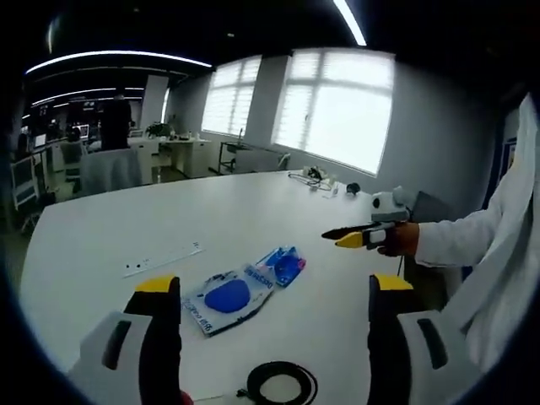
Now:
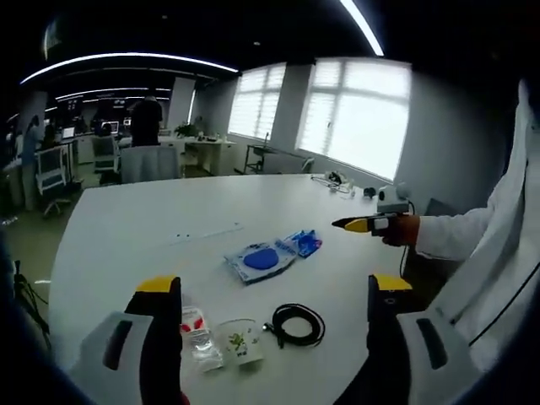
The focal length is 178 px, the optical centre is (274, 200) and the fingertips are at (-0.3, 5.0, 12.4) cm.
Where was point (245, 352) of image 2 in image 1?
out of view
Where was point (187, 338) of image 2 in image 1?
out of view
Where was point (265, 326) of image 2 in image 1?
[238, 392]
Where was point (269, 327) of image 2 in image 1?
[244, 393]
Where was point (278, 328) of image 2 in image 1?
[255, 394]
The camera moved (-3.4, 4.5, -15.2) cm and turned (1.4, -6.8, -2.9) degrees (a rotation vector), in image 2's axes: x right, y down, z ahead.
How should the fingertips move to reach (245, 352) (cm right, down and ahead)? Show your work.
Match in image 1: out of view, so can't triangulate
Estimated depth ~ 20.0 cm
Right of the camera ~ -4.5 cm
Down from the camera ~ 23.7 cm
Offset = (right, down, depth) - fingertips = (-4.5, 23.7, 20.0) - (-0.3, 5.0, 12.4) = (-4.2, 18.7, 7.6) cm
Would closing now pinch that exact spot? no
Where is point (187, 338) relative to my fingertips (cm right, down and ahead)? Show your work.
Match in image 1: out of view, so can't triangulate
Estimated depth ~ 19.9 cm
Right of the camera ~ -14.3 cm
Down from the camera ~ 22.6 cm
Offset = (right, down, depth) - fingertips = (-14.3, 22.6, 19.9) - (-0.3, 5.0, 12.4) = (-14.0, 17.6, 7.5) cm
Would closing now pinch that exact spot? no
